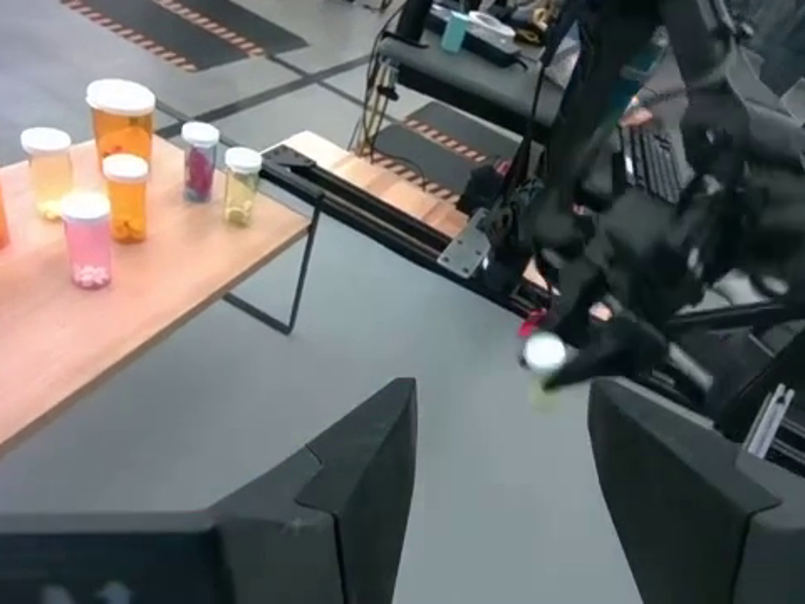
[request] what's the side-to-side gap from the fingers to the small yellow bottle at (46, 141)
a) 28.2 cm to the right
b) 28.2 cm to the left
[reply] b
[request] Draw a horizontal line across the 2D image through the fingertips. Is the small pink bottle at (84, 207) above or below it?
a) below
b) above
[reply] b
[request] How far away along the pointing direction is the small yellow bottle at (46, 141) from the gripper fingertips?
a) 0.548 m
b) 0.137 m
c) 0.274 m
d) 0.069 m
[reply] c
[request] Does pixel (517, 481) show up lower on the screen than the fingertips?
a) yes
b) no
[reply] a
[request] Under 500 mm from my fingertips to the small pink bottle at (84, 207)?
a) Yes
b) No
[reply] a
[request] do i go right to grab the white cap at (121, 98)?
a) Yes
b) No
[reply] b
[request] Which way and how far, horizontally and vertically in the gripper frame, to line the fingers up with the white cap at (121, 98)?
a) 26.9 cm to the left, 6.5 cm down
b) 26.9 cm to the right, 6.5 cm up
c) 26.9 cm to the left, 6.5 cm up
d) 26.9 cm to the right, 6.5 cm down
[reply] c
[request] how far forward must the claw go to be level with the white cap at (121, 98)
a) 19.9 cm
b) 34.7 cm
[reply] b
